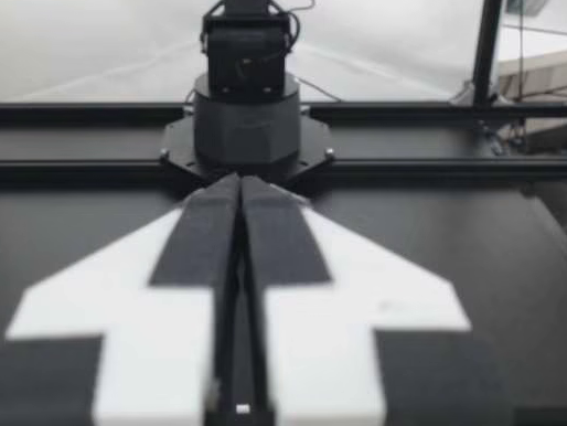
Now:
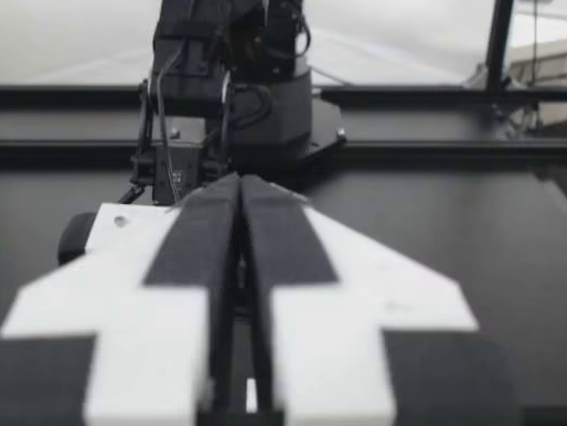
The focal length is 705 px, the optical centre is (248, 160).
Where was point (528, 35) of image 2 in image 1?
[515, 50]
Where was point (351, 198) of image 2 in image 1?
[339, 217]
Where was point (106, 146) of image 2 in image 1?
[95, 166]
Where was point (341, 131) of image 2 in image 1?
[329, 150]
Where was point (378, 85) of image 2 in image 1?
[366, 101]
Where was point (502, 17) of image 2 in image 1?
[488, 34]
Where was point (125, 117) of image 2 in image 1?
[114, 135]
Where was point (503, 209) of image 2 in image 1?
[489, 228]
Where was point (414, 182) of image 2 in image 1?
[401, 201]
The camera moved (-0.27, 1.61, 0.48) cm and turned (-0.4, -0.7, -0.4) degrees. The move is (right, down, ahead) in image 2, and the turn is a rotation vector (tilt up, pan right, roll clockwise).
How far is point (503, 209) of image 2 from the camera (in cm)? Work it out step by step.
In image 1: (489, 228)
Lens distortion: small
Without the rotation = (489, 228) rotated by (0.4, 0.7, 0.4) degrees = (498, 225)
Parallax in y = 225 - 209 = 16 px
Pixels from centre = 225 - 160 = 65 px
Depth = (focal length * move down - pixels from centre * move ahead) / parallax = (705 * 1.61 - 65 * 0.48) / 16 = (1135.05 - 31.2) / 16 = 1103.85 / 16 = 69.0 cm
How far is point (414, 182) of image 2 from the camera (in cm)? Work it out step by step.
In image 1: (401, 201)
Lens distortion: small
Without the rotation = (401, 201) rotated by (0.4, 0.7, 0.4) degrees = (410, 197)
Parallax in y = 197 - 182 = 15 px
Pixels from centre = 197 - 160 = 37 px
Depth = (focal length * move down - pixels from centre * move ahead) / parallax = (705 * 1.61 - 37 * 0.48) / 15 = (1135.05 - 17.76) / 15 = 1117.29 / 15 = 74.5 cm
